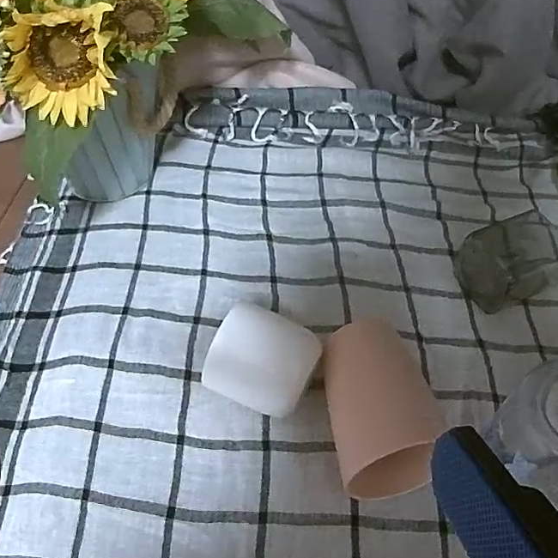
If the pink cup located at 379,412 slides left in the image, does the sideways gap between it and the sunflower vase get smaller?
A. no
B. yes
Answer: B
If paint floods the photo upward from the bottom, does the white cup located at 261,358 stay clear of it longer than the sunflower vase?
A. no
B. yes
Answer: A
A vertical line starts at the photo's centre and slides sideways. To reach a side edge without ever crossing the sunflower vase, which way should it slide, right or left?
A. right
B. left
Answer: A
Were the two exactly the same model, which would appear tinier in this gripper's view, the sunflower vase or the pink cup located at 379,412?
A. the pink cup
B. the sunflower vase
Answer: B
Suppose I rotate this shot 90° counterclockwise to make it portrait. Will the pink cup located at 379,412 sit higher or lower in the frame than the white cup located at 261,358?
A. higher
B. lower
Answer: A
